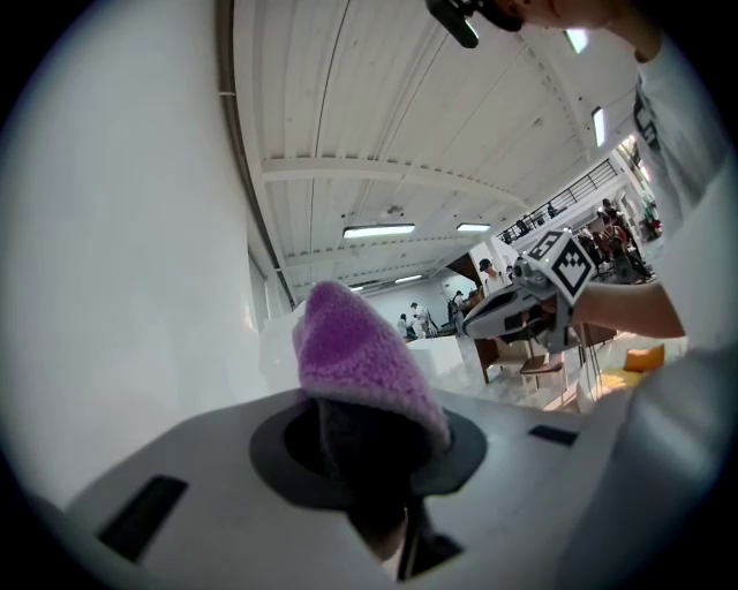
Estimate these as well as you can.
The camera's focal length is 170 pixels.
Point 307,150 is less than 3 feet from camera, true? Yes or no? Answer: no
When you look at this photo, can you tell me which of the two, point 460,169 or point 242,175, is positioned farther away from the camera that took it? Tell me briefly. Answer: It would be point 460,169.
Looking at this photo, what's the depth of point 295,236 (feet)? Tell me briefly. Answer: Its depth is about 7.7 feet.
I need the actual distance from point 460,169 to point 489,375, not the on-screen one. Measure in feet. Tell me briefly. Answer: I'd say 9.5 feet.
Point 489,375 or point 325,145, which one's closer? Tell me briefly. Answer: That would be point 325,145.
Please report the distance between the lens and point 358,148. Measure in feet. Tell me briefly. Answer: It's about 4.4 feet away.
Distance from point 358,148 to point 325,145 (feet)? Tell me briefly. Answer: Just about 1.0 feet.
